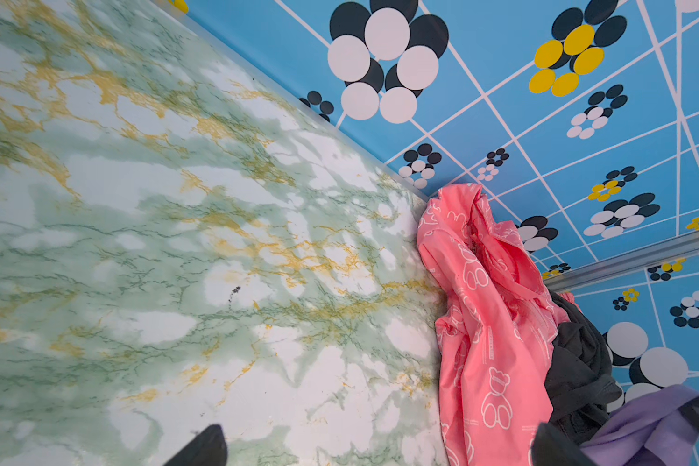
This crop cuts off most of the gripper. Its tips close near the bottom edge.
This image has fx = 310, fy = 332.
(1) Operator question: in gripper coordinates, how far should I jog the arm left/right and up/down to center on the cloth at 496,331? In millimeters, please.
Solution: Right 165 mm; down 180 mm
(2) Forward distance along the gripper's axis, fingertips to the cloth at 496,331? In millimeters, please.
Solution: 273 mm
